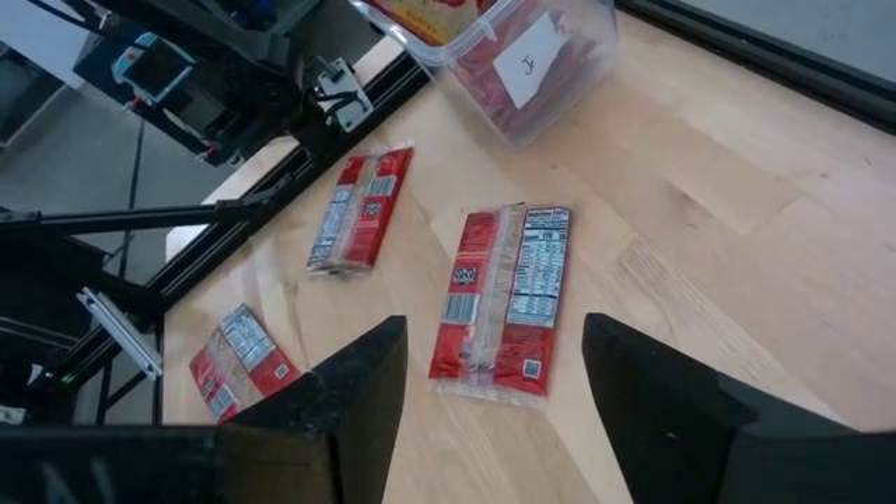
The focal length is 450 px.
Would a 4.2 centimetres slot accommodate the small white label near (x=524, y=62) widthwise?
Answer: no
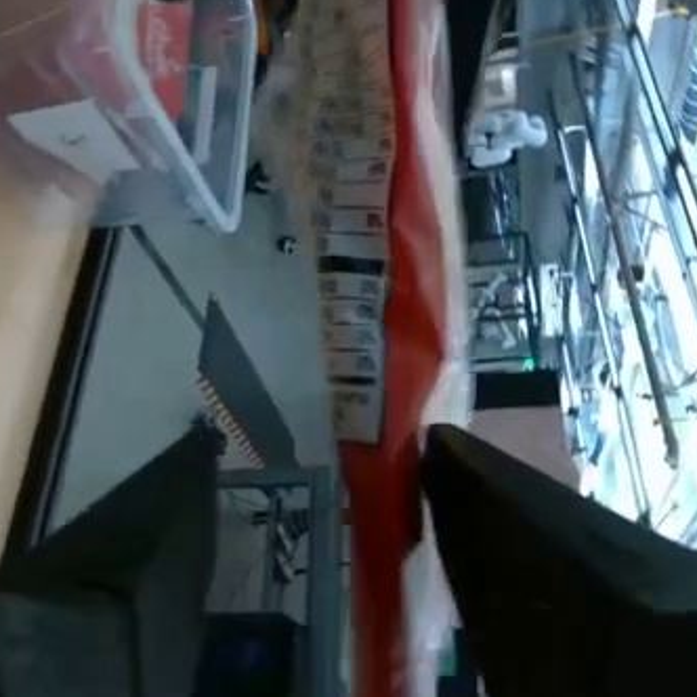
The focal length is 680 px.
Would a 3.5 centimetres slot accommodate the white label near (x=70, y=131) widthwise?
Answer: no
